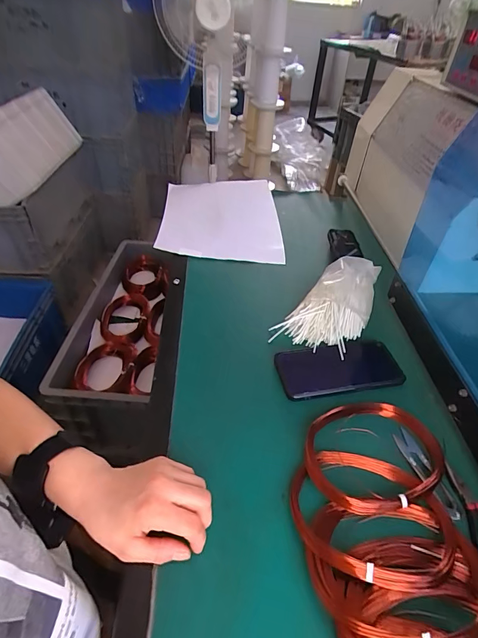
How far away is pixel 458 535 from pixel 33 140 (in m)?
1.55

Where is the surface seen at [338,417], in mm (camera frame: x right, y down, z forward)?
(119, 118, 438)

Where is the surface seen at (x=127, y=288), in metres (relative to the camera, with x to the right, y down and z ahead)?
(-0.334, -0.090, 1.090)

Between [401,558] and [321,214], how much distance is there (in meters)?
0.67

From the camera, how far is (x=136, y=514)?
11.89 inches

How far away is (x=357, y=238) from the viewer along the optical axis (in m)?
0.73

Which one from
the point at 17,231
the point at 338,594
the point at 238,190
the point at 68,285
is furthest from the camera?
the point at 68,285

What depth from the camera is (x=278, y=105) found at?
2.28 m

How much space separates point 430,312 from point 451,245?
15.0 centimetres

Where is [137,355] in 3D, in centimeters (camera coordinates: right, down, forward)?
(-25.5, 9.1, 91.9)

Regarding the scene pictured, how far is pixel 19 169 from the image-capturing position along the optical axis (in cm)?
118.0

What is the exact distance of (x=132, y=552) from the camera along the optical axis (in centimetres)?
30.8

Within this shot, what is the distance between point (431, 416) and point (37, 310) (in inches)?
51.31

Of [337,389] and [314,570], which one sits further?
[337,389]

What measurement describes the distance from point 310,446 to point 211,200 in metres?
0.66

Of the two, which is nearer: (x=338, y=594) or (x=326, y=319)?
(x=338, y=594)

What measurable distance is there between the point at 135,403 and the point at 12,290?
98.4cm

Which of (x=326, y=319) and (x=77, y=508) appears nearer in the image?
(x=77, y=508)

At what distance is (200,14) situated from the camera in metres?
1.22

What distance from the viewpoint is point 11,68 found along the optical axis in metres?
1.39

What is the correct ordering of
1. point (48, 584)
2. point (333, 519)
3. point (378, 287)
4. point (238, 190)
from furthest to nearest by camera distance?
point (238, 190)
point (378, 287)
point (333, 519)
point (48, 584)

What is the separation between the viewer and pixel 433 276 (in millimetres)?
660

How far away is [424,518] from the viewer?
0.36 metres
